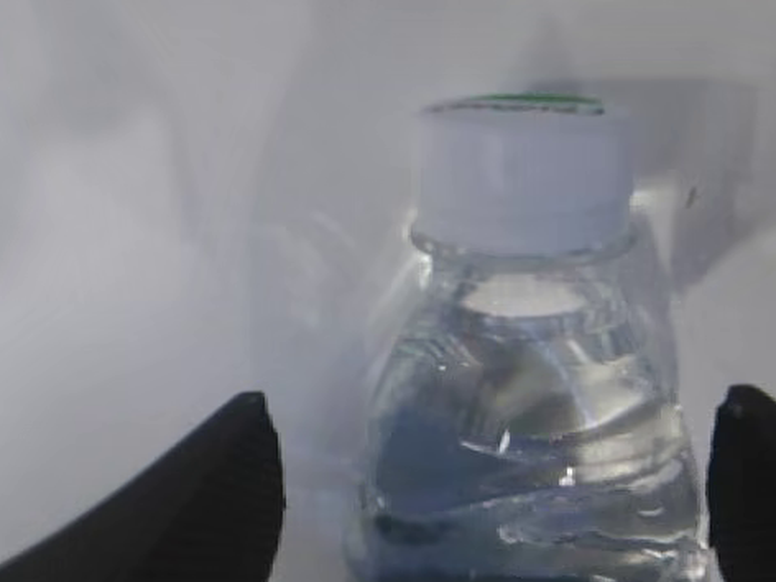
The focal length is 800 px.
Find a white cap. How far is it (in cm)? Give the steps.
Location: (523, 171)
Opposite edges: (419, 169), (631, 180)
Apparent size = √((631 - 419)² + (180 - 169)²) = 212 px
Real size ≈ 3.9 cm
Distance from the camera = focal length × real size / apparent size = 800 × 3.9 / 212 = 14.7 cm
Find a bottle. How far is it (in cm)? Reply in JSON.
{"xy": [526, 525], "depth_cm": 15.6}
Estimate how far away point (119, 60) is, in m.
0.136
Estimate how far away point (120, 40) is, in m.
0.135
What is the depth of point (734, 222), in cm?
15.2
